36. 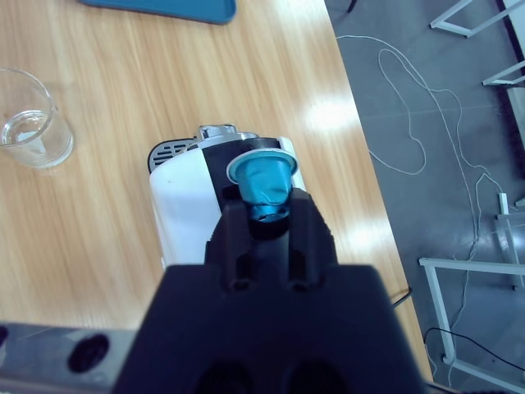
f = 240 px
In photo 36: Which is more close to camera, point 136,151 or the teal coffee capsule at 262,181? the teal coffee capsule at 262,181
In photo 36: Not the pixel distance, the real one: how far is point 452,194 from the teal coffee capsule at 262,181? around 2427 mm
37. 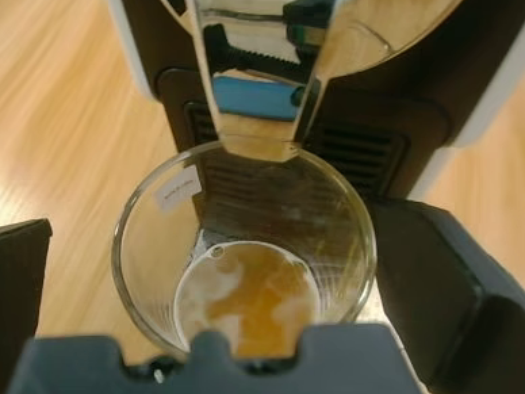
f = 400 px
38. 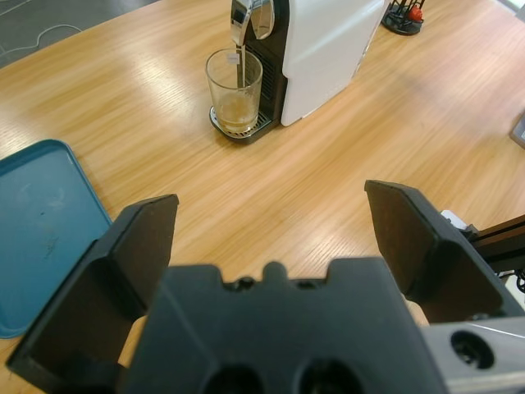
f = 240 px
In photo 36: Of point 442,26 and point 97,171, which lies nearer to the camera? point 97,171
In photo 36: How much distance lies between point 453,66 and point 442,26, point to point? around 375 mm
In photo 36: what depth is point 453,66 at around 2288 mm
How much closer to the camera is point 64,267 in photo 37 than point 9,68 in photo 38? 187 mm
